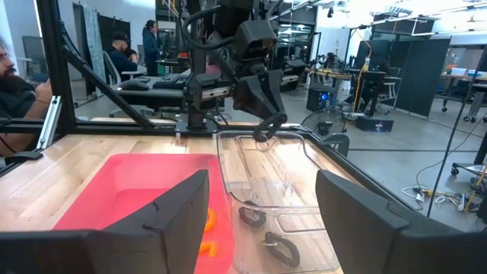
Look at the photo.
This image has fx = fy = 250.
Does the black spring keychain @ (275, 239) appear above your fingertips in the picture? No.
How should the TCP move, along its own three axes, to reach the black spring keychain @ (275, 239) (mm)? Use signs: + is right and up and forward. (39, -210, 190)
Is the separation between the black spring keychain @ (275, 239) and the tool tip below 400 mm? Yes.
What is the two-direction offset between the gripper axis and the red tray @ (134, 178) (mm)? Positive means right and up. (-204, -168)
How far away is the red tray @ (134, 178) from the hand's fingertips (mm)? 395
